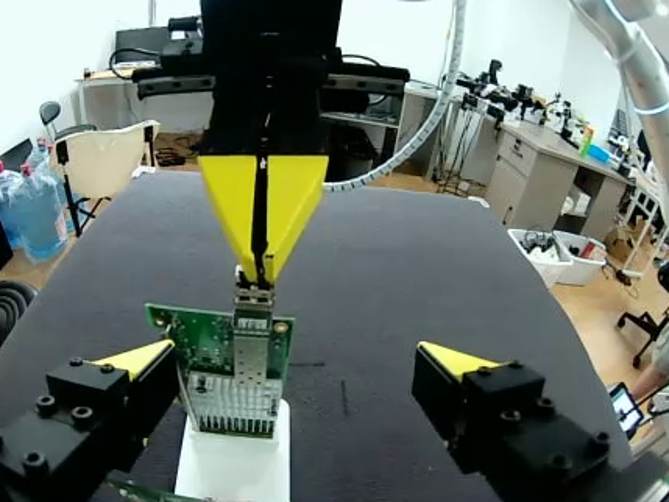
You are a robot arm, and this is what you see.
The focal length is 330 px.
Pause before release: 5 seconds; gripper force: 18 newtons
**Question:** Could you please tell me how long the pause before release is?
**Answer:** The pause before release is 5 seconds.

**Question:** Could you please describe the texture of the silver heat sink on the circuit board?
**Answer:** Rows of small raised fins or pins

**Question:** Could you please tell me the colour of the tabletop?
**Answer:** The tabletop is dark grey.

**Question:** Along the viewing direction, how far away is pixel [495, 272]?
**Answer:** Approx. 446 mm

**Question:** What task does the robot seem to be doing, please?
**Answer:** Handling or inserting an electronic part

